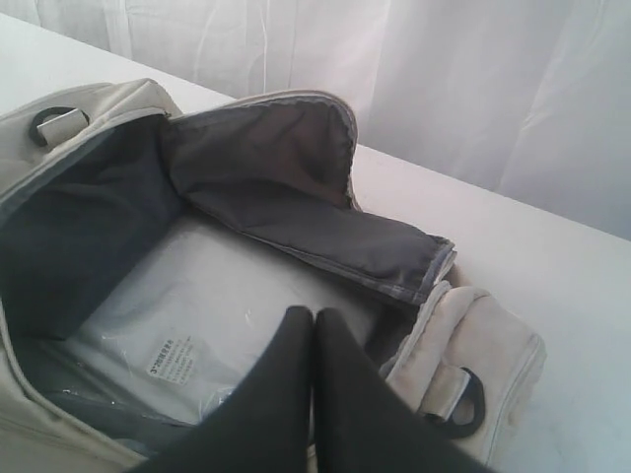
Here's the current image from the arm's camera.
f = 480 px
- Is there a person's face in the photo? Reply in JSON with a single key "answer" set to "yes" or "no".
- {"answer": "no"}
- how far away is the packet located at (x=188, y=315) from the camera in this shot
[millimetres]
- That's 394 mm.
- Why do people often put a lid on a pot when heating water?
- A lid keeps the heat in, so the water boils faster.
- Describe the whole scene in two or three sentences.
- An open beige fabric bag or container with a dark grey lining sits on a white surface, and a pale plastic-looking packet with printed text lies inside it. Dark gripper fingers reach in from the bottom of the view. Behind the bag is a pale, curtain-like backdrop.
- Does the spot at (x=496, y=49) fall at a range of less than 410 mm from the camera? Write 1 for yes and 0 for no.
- 0
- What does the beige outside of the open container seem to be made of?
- It seems to be made of fabric.
